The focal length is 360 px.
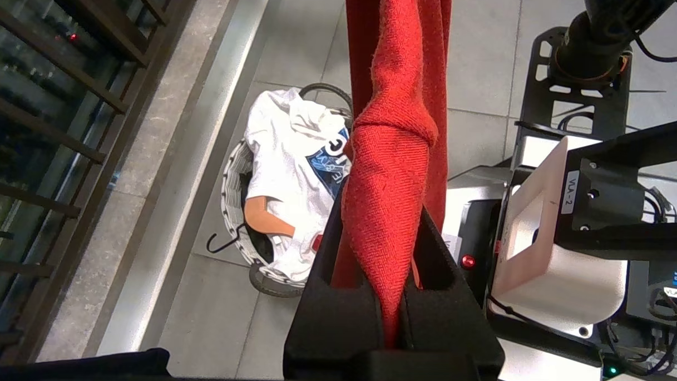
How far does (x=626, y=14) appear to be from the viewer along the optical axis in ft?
1.474

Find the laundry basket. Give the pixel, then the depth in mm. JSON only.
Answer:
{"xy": [226, 179], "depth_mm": 812}

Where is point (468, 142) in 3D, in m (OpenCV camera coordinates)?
(0.379, -0.142, 1.050)

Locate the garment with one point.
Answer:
(393,158)

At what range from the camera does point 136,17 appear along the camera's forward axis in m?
0.876

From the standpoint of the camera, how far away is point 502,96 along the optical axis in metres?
1.083

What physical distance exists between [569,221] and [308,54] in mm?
1089

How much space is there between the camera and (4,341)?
713mm

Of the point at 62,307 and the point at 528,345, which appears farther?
the point at 62,307

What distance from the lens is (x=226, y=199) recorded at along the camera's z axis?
0.811 metres

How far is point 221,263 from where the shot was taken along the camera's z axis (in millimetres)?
1067

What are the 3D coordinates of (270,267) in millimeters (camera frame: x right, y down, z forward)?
(-144, 162, 762)

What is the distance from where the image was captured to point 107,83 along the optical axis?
2.780ft

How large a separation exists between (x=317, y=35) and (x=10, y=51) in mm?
838

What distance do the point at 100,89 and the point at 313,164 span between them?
1.588ft

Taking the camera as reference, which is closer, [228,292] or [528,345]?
[528,345]

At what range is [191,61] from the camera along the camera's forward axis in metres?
0.928

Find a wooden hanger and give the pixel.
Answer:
(267, 217)

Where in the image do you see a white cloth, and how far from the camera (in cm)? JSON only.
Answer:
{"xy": [292, 158], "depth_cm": 78.9}

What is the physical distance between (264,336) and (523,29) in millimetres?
1224
